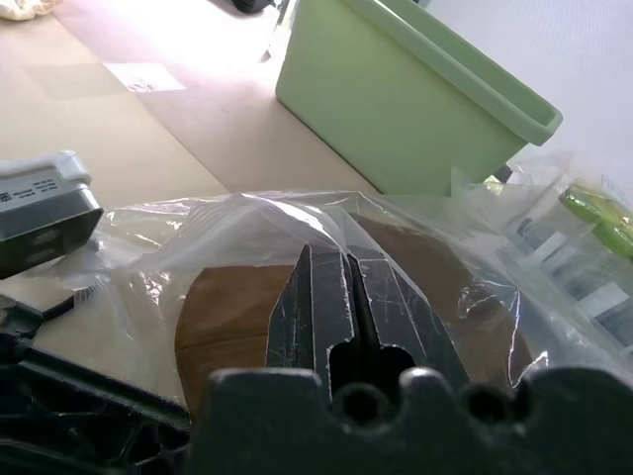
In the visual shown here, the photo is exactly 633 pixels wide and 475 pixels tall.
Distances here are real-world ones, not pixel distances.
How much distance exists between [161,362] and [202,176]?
0.135 metres

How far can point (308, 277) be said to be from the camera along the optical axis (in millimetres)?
78

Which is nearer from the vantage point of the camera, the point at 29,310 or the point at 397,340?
the point at 397,340

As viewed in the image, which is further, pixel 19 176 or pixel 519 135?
pixel 519 135

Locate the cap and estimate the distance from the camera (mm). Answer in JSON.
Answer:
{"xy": [233, 306], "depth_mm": 159}

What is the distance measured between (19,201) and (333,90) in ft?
0.947

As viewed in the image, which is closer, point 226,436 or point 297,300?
point 226,436

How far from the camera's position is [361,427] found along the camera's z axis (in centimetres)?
5.4

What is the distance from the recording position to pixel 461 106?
0.305m

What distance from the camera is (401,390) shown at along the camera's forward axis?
2.35 inches

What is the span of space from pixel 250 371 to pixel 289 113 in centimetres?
36.9

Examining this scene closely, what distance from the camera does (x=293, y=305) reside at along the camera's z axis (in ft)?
0.239

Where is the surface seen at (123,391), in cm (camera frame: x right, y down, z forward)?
(-6.2, 5.1, 12.8)

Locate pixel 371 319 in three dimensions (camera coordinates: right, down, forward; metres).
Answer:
(0.010, 0.015, 0.069)

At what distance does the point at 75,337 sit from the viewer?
5.74 inches

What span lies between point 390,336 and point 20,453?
10.7cm

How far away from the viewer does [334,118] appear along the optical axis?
0.377 metres

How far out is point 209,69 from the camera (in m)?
0.380
